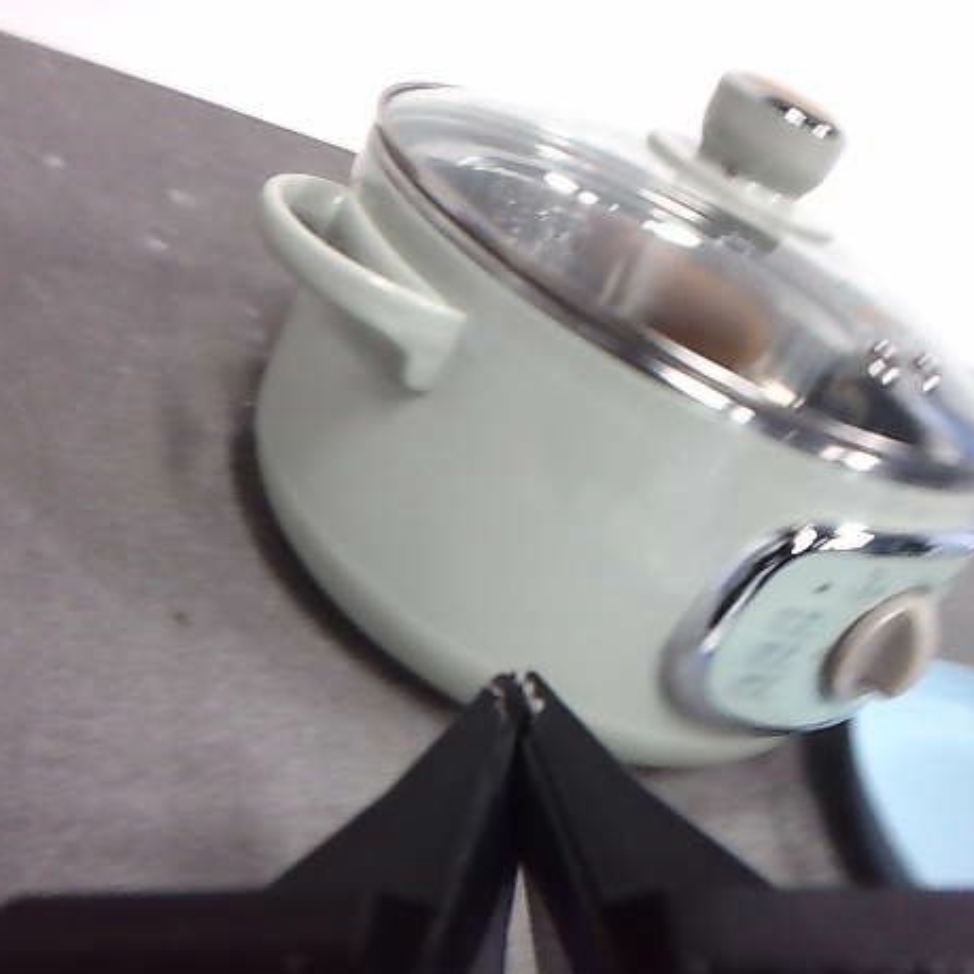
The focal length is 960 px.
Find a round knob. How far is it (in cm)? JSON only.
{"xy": [767, 136], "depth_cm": 29.4}
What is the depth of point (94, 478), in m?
0.320
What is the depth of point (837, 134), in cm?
29.8
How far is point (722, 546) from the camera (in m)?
0.246
